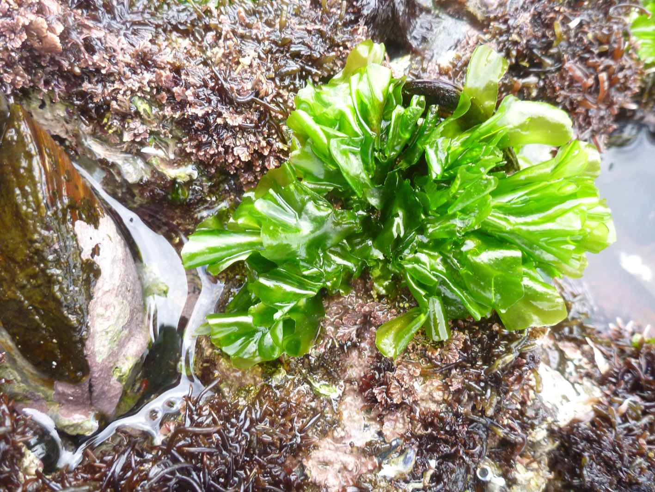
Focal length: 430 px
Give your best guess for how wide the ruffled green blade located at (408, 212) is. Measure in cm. 19.1 cm
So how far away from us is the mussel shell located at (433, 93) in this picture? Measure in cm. 20.5 cm
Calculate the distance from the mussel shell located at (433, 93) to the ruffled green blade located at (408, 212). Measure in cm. 5.9 cm
